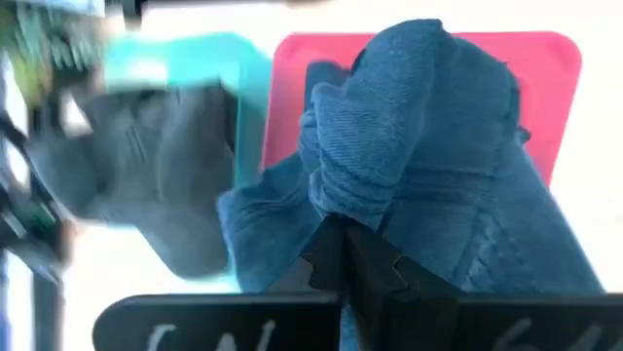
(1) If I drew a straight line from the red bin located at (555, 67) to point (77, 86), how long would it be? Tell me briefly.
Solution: About 49.2cm apart.
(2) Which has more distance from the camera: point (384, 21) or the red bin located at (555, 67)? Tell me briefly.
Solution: Point (384, 21), I'd say.
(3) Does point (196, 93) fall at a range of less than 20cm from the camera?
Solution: No
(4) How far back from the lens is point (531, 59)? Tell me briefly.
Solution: About 19.2cm.
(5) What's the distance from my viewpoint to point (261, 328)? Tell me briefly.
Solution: 3.5cm from the camera.
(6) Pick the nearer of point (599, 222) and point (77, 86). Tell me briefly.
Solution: Pretty sure it's point (599, 222).
